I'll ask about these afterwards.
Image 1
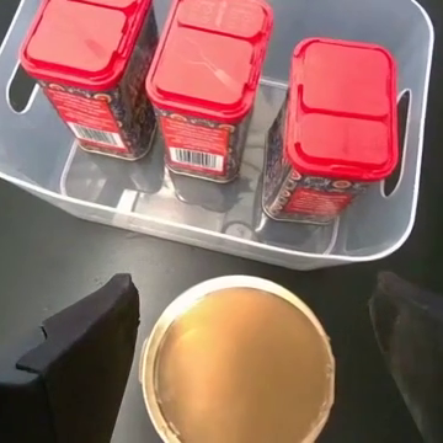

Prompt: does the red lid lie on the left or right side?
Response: right

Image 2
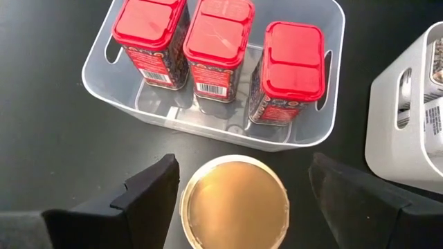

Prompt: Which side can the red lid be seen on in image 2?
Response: right

